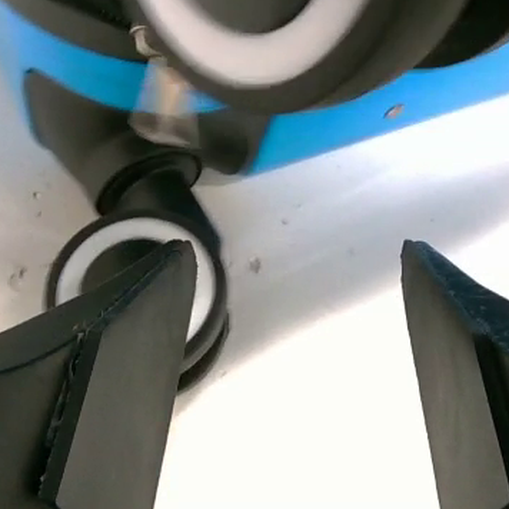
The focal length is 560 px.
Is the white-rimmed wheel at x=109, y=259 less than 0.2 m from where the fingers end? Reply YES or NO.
YES
